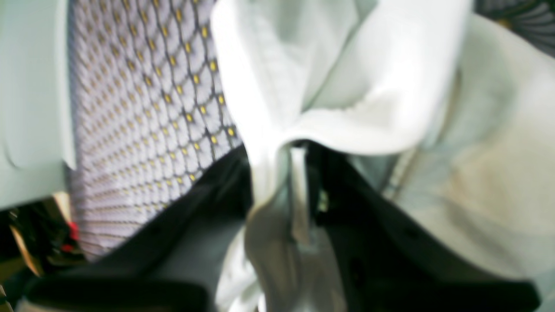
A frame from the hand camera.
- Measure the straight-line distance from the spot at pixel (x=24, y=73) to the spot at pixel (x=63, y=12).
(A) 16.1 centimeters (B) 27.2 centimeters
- A
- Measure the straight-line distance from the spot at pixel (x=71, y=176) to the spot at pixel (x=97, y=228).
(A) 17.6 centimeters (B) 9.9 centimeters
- A
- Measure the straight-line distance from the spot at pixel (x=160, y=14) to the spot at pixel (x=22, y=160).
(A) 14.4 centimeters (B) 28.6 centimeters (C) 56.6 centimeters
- C
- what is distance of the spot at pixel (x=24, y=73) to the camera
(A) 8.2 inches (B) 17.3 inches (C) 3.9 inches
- B
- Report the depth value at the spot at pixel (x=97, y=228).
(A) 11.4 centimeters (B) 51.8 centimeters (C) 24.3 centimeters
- B
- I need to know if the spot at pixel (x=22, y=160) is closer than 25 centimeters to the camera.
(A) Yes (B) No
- B
